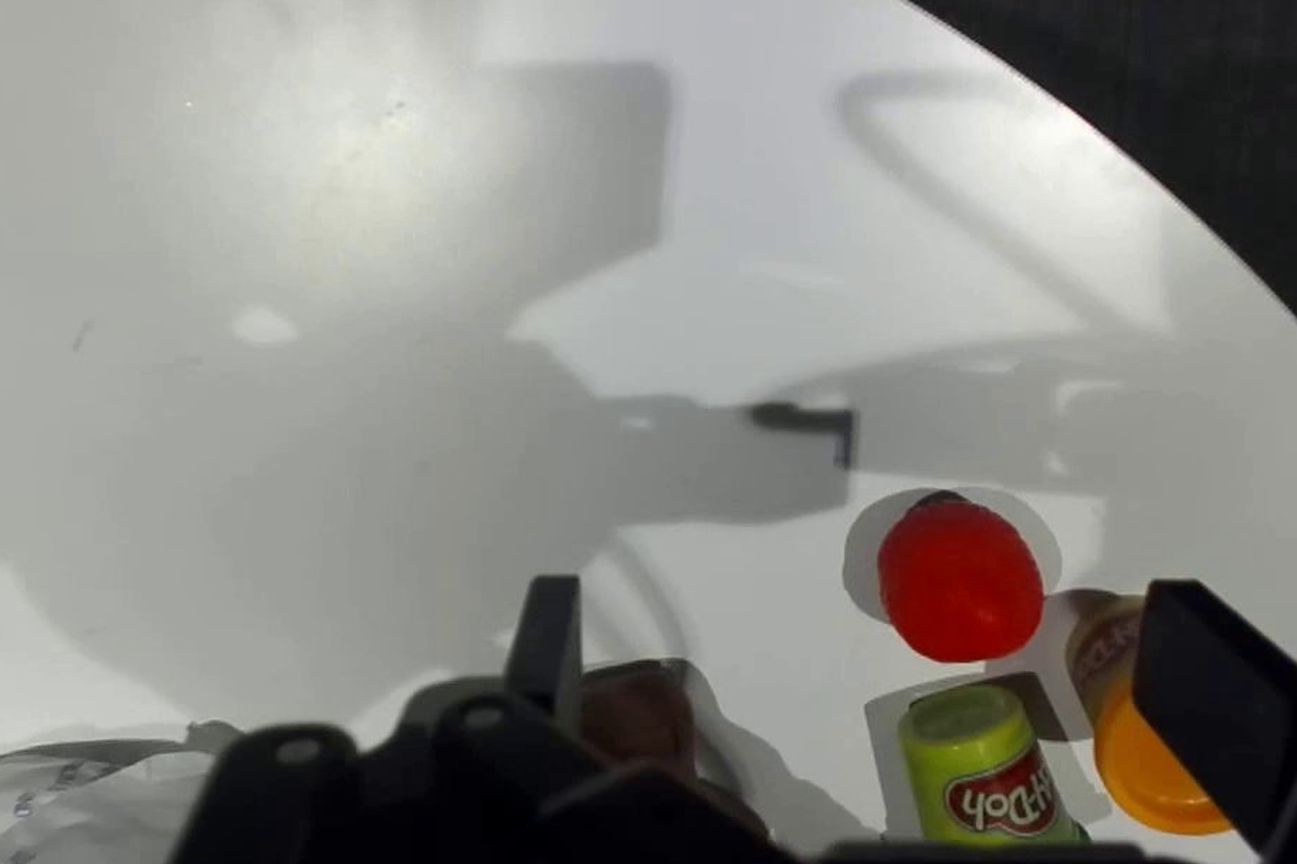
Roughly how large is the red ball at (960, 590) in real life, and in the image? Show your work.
Real span ~ 4.4 cm
Opposite edges: (960, 498), (960, 661)
Span in the image = 661 - 498 = 163 px
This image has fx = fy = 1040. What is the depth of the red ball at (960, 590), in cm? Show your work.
Depth = focal length * real span / span in the image = 1040 * 4.4 / 163 = 28.1 cm
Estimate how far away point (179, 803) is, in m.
0.322
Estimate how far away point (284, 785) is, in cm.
10.1
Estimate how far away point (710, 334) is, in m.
0.297
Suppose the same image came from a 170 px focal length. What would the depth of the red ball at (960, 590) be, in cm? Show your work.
Depth = focal length * real span / span in the image = 170 * 4.4 / 163 = 4.6 cm
